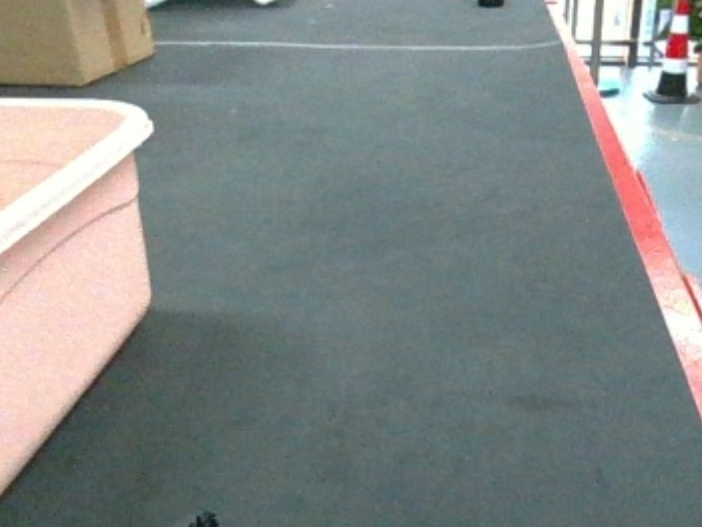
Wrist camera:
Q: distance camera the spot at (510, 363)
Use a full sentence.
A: Along the camera's viewing axis, the spot at (510, 363) is 0.529 m out.
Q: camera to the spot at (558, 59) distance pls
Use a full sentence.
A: The z-distance from the camera to the spot at (558, 59) is 1.424 m.
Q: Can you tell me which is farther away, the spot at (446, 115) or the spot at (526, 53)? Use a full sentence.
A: From the camera's viewpoint, the farther of the spot at (446, 115) and the spot at (526, 53) is the spot at (526, 53).
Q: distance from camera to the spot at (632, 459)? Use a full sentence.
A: Seen from the camera, the spot at (632, 459) lies at a depth of 0.426 m.
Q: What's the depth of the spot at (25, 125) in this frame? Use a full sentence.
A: Looking through the camera, the spot at (25, 125) is about 0.599 m away.
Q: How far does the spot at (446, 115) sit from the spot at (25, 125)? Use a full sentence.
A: The spot at (446, 115) lies at a distance from the spot at (25, 125) of about 0.629 m.
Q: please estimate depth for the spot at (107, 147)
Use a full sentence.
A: From the look of it, the spot at (107, 147) is 0.504 m from the camera.
